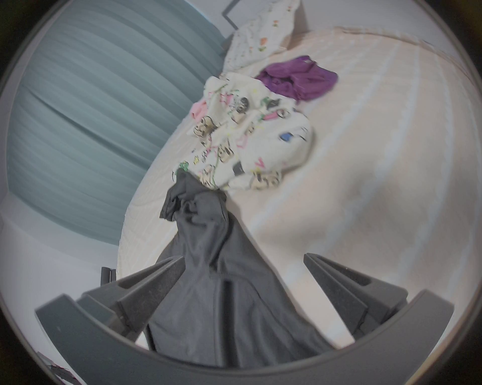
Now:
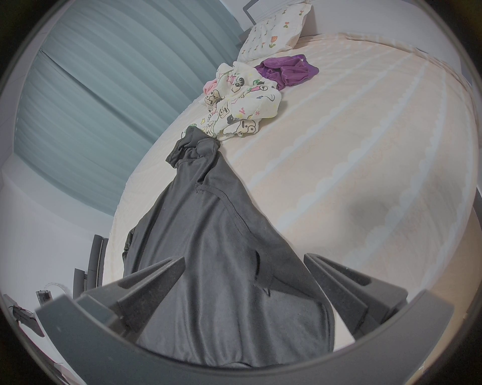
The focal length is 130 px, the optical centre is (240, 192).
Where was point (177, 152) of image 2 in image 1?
[171, 204]
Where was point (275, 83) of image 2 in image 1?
[293, 101]
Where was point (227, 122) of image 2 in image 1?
[233, 173]
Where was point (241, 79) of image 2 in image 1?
[244, 100]
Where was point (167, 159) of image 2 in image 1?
[162, 215]
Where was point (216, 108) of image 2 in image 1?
[212, 142]
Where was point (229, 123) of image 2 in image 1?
[236, 174]
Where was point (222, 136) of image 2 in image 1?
[227, 188]
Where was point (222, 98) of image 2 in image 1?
[217, 126]
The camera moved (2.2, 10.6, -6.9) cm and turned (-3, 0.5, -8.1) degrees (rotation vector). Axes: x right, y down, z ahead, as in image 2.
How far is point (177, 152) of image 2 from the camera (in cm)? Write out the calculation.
Same point in image 1: (171, 204)
Lens distortion: too large to triangulate
Depth by eye ≈ 34.2 cm
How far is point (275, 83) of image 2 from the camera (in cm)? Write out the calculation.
Same point in image 1: (293, 101)
Lens distortion: too large to triangulate
Depth by eye ≈ 22.7 cm
